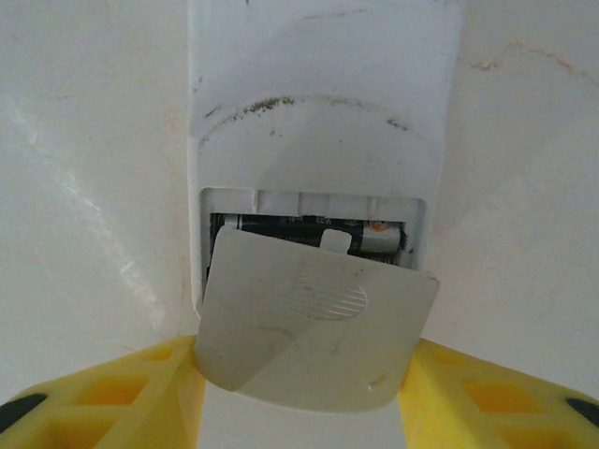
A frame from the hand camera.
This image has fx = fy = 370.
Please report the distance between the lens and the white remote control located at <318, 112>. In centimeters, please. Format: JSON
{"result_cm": 7.4}
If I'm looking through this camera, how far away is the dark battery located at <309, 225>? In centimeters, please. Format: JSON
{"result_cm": 8.5}
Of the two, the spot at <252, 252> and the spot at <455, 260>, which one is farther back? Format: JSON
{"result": "spot at <455, 260>"}
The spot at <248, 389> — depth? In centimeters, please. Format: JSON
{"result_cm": 8.6}
